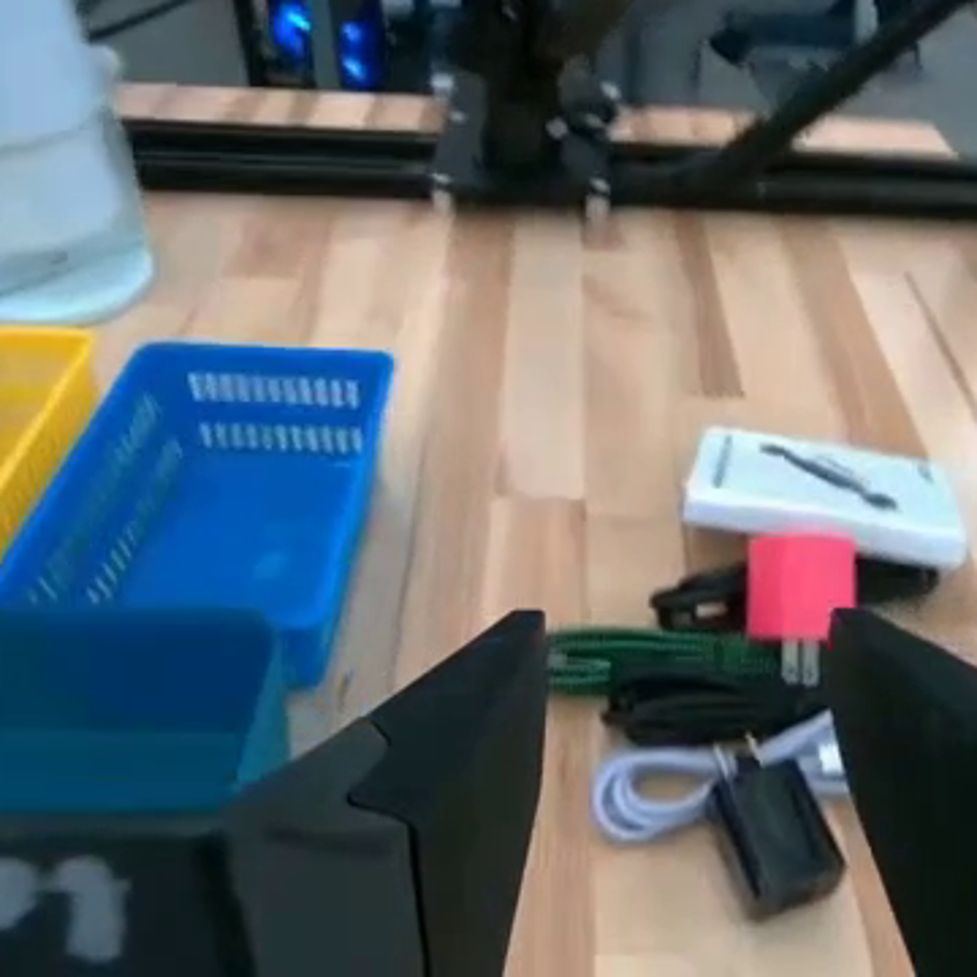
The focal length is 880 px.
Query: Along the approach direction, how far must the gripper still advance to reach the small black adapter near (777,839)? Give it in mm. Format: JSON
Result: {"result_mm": 124}
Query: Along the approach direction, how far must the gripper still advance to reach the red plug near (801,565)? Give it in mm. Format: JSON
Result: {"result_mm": 198}
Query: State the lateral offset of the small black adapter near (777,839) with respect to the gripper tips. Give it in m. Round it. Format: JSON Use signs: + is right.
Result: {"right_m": 0.04}
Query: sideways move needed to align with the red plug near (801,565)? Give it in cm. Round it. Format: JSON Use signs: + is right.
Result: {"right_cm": 6}
